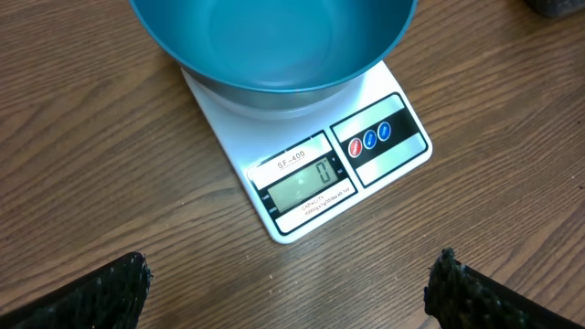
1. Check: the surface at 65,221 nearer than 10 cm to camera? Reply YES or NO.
NO
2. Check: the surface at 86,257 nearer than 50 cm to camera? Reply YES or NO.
YES
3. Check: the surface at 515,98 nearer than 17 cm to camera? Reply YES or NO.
NO
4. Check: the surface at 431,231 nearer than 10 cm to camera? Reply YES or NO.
NO
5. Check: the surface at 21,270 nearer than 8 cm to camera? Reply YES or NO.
NO
